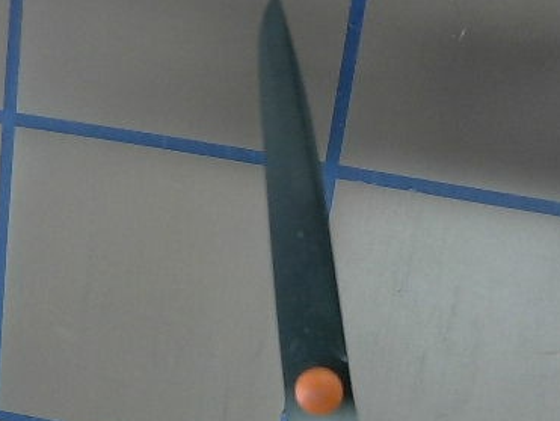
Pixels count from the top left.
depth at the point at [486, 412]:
20.6 in
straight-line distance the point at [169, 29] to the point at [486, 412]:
14.4 in
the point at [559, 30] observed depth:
18.6 in
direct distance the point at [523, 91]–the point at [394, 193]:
4.3 in
